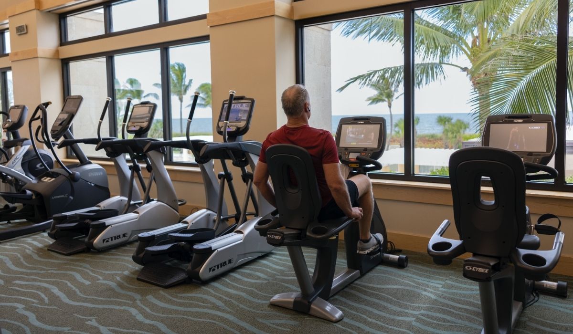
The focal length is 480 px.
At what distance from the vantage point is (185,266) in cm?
397

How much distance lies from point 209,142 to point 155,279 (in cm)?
114

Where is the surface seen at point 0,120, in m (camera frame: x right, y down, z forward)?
(-5.27, -0.86, 8.76)

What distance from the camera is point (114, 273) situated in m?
3.88

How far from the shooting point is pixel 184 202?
16.7 ft

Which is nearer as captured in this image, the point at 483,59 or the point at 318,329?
the point at 318,329

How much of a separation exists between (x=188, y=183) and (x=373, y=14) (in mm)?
2989

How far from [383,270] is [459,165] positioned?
5.93 feet

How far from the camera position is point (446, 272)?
372 centimetres

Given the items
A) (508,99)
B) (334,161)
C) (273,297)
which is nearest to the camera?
(334,161)

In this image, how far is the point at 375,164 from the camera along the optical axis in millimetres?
3389

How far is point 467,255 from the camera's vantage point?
4008 mm

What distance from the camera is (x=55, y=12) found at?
7512 millimetres

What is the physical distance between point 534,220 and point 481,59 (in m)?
1.41

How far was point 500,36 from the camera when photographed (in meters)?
3.97

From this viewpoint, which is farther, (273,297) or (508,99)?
(508,99)

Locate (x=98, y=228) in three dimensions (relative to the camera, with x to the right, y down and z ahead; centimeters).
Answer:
(-174, 57, 440)

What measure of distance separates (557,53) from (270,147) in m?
2.51

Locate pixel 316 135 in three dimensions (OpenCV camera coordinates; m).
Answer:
(0.18, -0.18, 2.75)

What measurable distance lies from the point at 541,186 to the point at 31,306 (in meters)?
3.89

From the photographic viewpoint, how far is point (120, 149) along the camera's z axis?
4.68m

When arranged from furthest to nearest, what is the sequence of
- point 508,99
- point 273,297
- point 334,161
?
point 508,99 → point 273,297 → point 334,161

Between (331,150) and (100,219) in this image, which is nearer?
(331,150)
